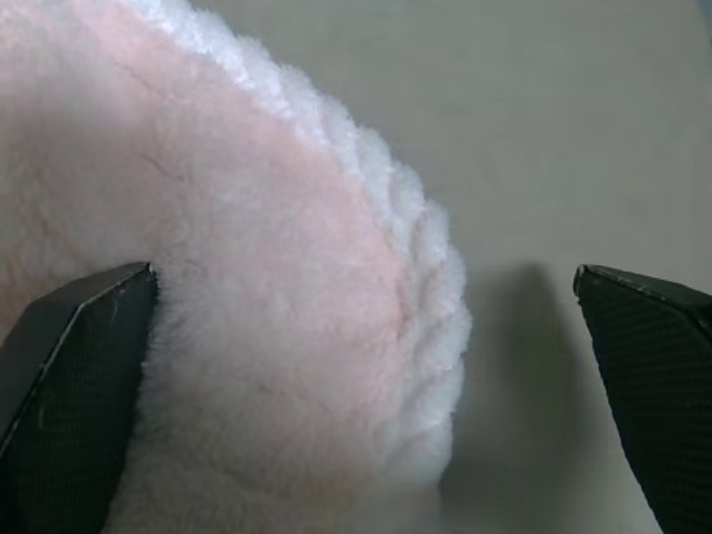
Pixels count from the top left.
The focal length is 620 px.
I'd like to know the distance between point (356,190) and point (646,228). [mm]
62mm.

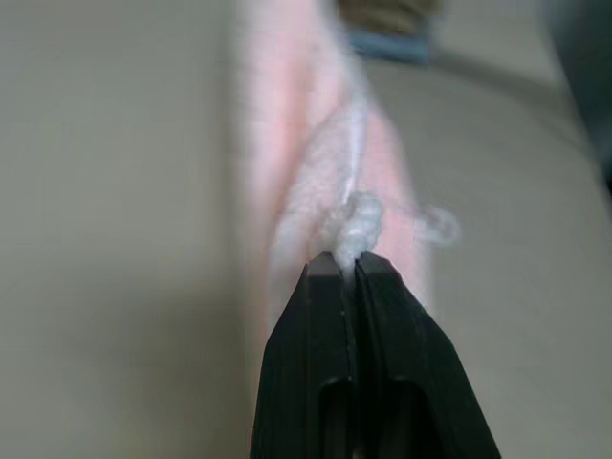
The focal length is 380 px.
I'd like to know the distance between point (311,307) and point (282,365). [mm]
12mm.

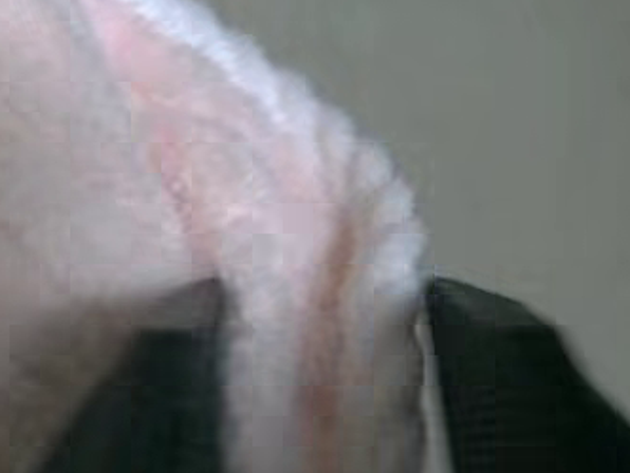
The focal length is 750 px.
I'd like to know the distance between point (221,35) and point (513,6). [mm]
57mm.

